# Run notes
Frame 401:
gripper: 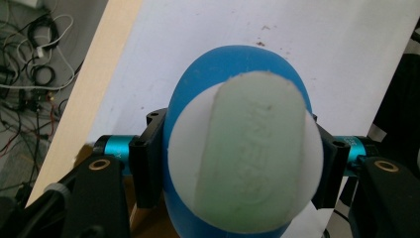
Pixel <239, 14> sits 42.1 centimetres from the camera.
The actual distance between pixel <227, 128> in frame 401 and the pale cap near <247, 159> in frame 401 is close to 1.0 centimetres.
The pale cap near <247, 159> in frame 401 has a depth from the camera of 5.9 centimetres.
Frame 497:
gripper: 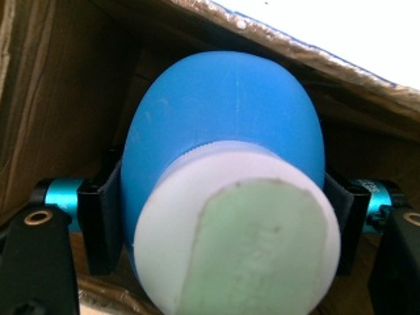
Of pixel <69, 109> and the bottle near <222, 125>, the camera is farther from pixel <69, 109>.
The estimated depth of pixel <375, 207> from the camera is 8.6 centimetres.
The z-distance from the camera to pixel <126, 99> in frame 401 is 45.0 centimetres.
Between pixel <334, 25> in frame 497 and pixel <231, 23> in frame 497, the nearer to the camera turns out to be pixel <231, 23> in frame 497.
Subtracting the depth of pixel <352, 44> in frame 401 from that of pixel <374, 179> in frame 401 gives -32.6 centimetres.
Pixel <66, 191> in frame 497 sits 7.8 centimetres from the camera.
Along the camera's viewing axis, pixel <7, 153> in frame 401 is 128.7 centimetres out.
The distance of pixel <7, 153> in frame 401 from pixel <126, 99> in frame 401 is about 136.3 centimetres.
